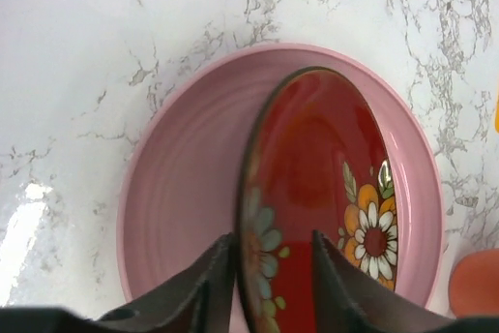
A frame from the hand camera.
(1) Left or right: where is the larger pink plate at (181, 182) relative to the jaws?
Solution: Left.
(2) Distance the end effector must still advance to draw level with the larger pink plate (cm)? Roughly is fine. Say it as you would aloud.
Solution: Five centimetres.
